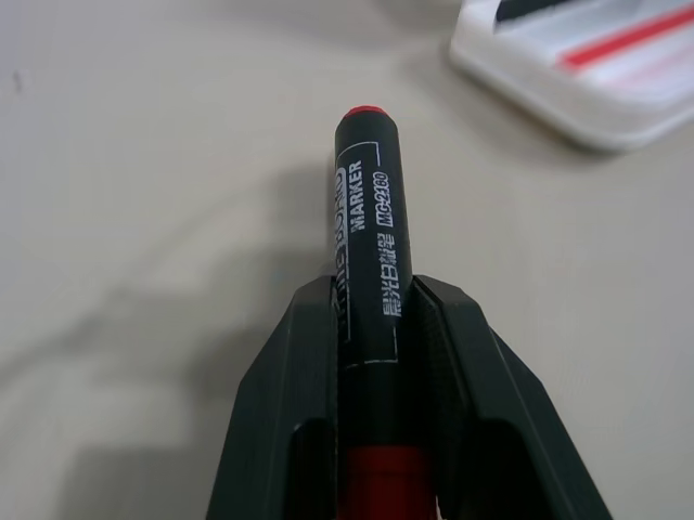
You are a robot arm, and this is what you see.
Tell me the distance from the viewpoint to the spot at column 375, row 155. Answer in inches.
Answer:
4.3 inches
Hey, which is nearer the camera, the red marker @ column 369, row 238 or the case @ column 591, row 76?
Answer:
the red marker
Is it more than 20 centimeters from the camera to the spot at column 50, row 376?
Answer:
no
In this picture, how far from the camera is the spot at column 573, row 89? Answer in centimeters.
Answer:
13.3 centimeters
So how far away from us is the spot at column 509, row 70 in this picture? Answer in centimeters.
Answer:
14.6 centimeters
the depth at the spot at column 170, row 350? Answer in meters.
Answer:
0.102 meters
